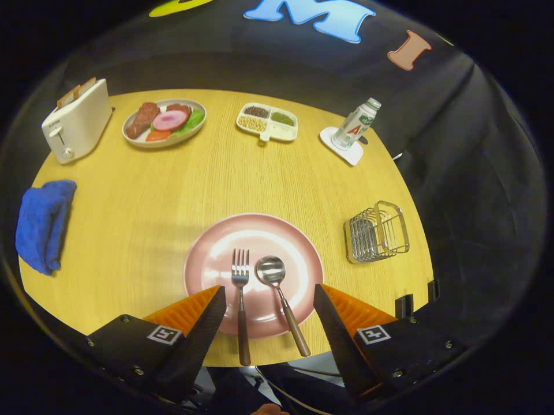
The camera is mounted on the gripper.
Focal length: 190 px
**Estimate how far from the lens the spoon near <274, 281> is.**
Close to 25.1 centimetres.

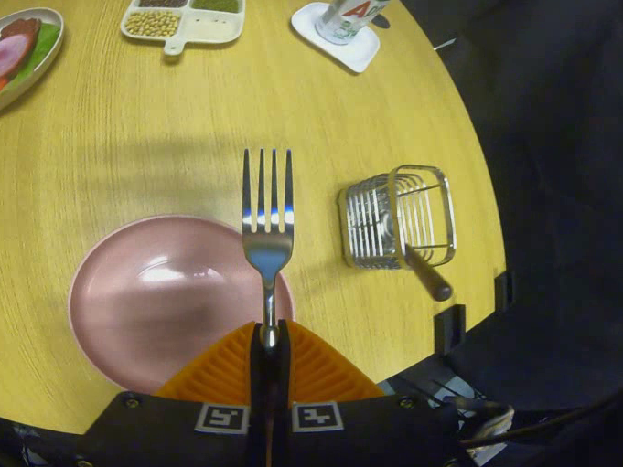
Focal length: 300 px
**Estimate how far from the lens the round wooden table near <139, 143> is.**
Close to 24.7 centimetres.

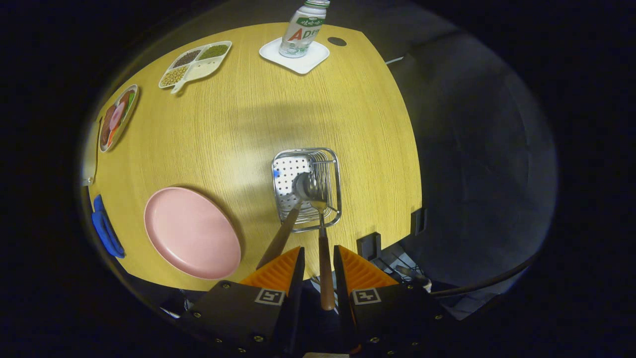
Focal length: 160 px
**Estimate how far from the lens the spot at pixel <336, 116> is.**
Close to 28.8 centimetres.

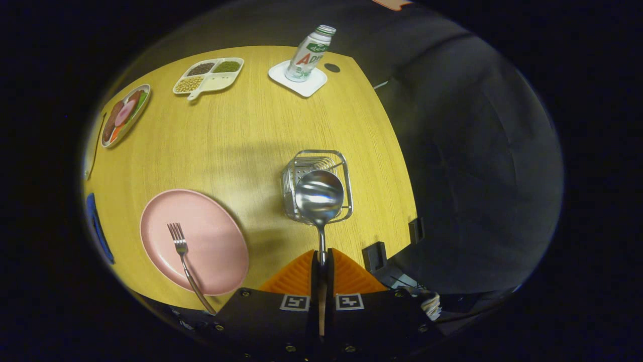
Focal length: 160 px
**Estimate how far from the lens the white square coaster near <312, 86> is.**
Close to 34.7 centimetres.

